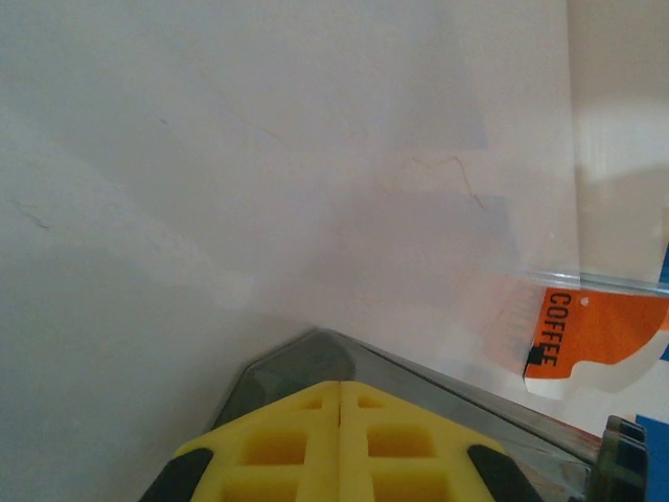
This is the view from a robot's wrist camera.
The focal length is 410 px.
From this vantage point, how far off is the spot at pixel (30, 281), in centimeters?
~8.0 cm

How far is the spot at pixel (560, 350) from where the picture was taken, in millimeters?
~476 mm

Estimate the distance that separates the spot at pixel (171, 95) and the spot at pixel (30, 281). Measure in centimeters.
~5.1 cm

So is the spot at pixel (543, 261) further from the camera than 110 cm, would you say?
no

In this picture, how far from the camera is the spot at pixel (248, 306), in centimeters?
~12.7 cm

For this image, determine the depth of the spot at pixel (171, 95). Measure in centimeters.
~9.8 cm

